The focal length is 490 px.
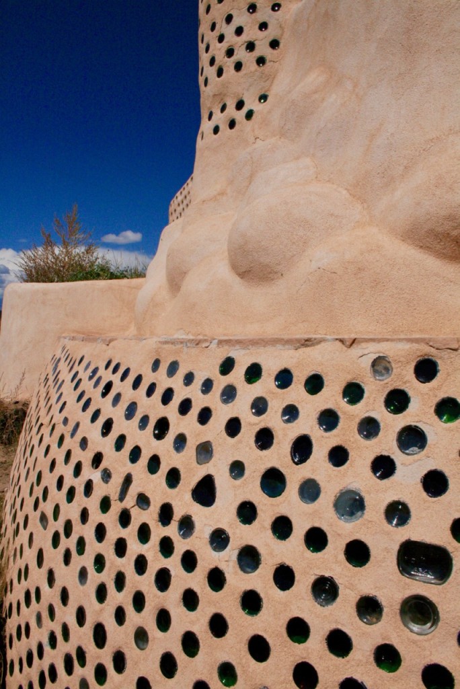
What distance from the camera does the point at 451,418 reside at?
4.91 ft

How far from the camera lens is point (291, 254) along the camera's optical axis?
8.36 ft

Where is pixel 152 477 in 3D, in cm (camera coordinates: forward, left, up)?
(197, 31, -54)

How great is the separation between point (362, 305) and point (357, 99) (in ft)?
3.98

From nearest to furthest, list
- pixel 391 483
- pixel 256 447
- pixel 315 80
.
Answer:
pixel 391 483, pixel 256 447, pixel 315 80

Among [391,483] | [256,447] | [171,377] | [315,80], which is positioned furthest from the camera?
[315,80]

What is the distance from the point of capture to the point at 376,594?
139 cm

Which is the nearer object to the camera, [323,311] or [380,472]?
[380,472]

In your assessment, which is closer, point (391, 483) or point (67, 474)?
point (391, 483)

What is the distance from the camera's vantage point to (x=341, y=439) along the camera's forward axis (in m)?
1.60

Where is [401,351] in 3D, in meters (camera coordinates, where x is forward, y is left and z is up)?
(1.63, -0.58, -0.02)

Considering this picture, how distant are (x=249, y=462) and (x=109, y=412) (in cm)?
90

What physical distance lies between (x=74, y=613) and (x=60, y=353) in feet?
6.07

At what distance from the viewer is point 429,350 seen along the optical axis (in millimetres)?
1592

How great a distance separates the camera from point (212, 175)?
3650 millimetres

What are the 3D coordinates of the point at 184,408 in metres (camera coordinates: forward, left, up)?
(2.02, 0.19, -0.27)

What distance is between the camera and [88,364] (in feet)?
9.25

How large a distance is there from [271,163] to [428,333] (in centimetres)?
161

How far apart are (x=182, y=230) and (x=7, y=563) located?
2.52m

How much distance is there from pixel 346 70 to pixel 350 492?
92.8 inches

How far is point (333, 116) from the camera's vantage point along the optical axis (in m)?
2.73

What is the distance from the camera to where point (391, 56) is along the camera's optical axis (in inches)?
97.3
